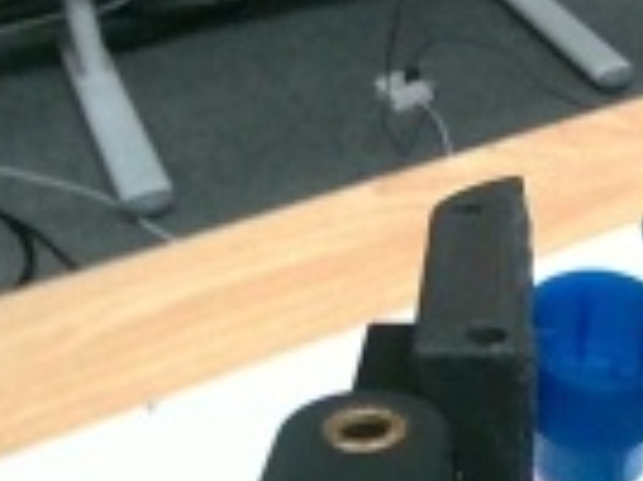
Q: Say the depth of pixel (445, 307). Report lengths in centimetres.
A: Approx. 8.1 cm
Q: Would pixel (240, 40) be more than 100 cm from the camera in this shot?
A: Yep
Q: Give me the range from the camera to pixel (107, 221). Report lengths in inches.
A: Approx. 56.9 in
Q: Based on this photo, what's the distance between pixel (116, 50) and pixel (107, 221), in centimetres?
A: Approx. 47.7 cm
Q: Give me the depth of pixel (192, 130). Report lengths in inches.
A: Approx. 62.6 in
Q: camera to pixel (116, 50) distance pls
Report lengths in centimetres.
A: Approx. 181.7 cm
